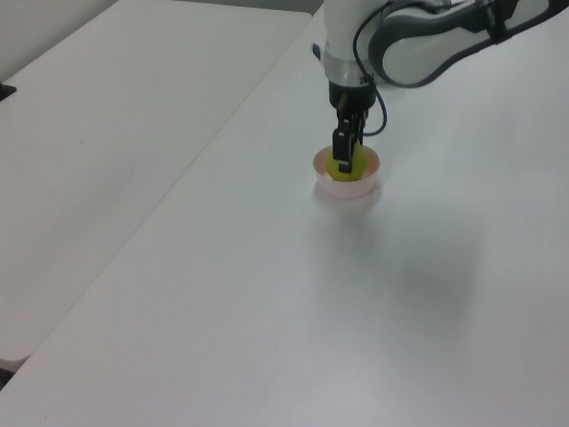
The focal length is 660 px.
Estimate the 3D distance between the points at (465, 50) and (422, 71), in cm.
5.8
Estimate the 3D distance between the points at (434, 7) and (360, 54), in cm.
12.8
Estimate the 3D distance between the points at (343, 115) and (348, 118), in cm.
0.9
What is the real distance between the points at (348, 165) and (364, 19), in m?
0.265
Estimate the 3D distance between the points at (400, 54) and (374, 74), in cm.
15.1
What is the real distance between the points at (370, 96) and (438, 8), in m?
0.187
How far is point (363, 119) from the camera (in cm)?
108.3
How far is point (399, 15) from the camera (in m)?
0.843
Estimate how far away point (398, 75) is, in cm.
84.8
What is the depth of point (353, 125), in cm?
104.0
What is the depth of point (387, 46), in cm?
83.4
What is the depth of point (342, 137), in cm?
101.4
